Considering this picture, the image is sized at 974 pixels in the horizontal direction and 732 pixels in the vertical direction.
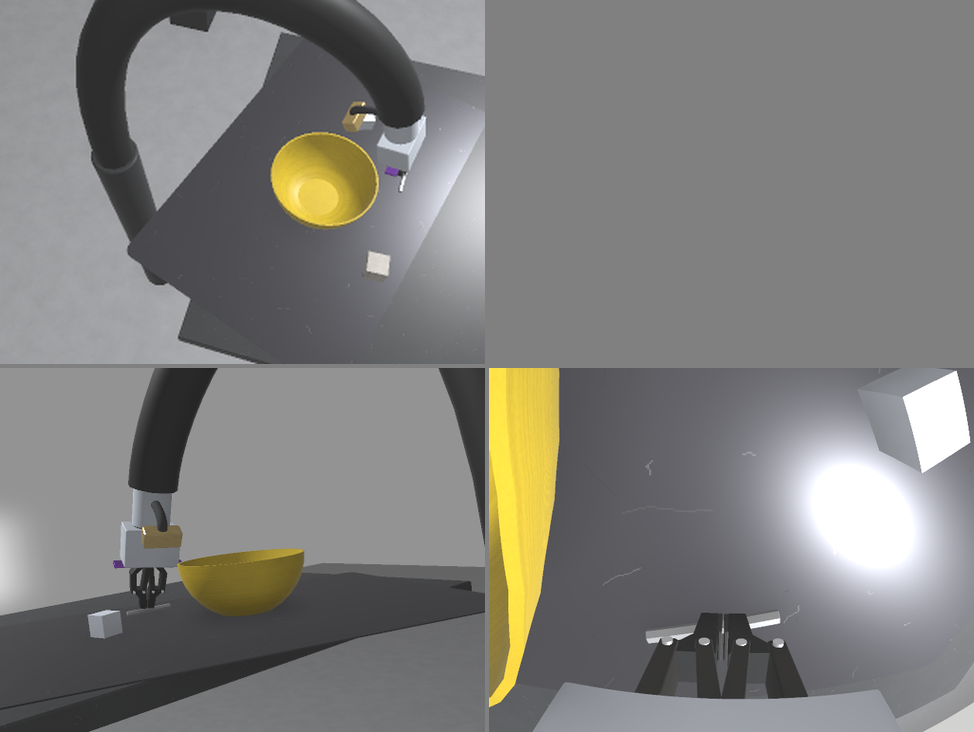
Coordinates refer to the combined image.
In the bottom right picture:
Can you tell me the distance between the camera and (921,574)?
16.3cm

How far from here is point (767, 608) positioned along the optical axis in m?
0.157

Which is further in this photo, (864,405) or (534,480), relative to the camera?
(864,405)

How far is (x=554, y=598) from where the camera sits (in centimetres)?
13.5

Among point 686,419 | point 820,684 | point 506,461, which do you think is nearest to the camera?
point 506,461

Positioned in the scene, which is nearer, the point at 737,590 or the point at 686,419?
the point at 686,419

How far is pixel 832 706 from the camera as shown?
2.32 inches

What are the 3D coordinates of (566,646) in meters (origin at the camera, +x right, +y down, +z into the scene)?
(-0.102, 0.061, 0.156)

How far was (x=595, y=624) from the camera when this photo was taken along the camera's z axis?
0.148 metres

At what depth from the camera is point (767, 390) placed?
9.7 centimetres

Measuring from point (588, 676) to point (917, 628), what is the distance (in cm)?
25.1

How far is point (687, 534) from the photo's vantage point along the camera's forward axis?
0.126 meters

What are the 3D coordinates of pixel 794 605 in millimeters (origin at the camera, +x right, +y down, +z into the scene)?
(35, 31, 159)

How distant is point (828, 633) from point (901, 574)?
2.35 inches

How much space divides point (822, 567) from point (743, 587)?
1.67 inches

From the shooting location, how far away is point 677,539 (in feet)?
0.415

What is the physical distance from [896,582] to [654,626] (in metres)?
0.147
